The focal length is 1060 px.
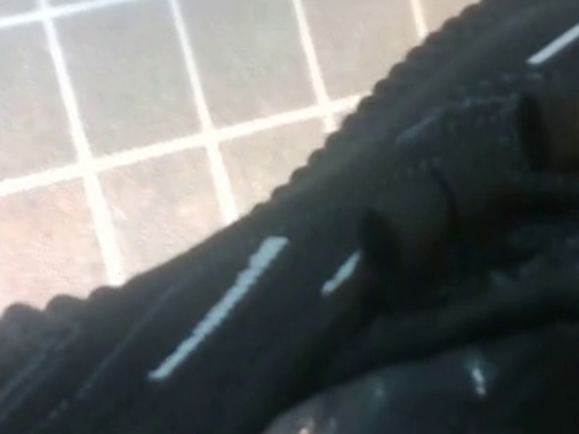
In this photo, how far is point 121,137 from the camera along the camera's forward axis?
327mm

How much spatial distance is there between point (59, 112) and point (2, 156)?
22 millimetres

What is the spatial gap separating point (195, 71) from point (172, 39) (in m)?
0.012

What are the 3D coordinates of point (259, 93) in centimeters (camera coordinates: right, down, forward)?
(-1.0, -3.9, 33.8)

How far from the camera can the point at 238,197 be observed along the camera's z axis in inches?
13.17

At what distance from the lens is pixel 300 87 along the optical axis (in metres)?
0.342

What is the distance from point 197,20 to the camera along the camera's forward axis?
33.4 centimetres

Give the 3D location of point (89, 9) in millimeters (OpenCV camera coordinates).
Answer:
(-61, -63, 326)

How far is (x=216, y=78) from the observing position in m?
0.335

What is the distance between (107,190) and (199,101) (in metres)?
0.040

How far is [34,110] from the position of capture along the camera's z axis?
32.1 cm

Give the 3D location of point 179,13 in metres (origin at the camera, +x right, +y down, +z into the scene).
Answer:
(-0.034, -0.064, 0.333)

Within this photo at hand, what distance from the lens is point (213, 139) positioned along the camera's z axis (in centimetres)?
33.4

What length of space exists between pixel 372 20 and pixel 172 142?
0.255ft

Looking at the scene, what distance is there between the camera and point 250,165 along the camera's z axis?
0.336 metres

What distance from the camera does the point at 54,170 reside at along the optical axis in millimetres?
321
